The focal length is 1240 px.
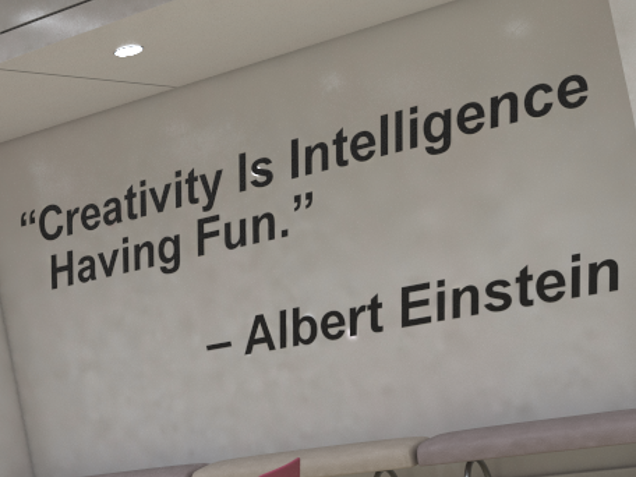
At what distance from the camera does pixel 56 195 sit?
34.3 ft

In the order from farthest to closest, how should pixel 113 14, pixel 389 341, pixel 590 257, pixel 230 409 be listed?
1. pixel 230 409
2. pixel 389 341
3. pixel 590 257
4. pixel 113 14

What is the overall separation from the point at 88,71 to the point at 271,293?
2297mm

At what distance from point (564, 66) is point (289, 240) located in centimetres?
240

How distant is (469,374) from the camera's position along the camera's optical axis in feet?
29.5

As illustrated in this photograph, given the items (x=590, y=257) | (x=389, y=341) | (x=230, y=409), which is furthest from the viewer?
(x=230, y=409)

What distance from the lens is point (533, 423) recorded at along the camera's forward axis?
842cm

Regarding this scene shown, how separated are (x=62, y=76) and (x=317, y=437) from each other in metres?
3.36

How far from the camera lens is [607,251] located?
853 cm

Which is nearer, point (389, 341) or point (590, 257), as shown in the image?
point (590, 257)

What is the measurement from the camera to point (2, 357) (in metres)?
10.6

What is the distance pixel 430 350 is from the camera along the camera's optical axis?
358 inches

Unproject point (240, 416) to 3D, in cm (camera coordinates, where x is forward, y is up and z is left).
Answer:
(979, -141, 62)

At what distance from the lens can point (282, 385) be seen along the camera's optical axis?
379 inches

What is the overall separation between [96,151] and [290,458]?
310 centimetres

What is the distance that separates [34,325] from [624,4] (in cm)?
567

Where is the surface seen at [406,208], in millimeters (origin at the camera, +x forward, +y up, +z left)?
(9116, 216, -635)

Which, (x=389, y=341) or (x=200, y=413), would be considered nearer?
(x=389, y=341)

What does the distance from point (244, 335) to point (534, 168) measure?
2618mm

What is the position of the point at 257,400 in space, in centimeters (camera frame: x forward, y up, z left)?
(972, -128, 48)

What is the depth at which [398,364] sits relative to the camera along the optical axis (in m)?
9.21

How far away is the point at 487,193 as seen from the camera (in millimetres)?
8854

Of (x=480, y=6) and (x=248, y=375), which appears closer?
(x=480, y=6)
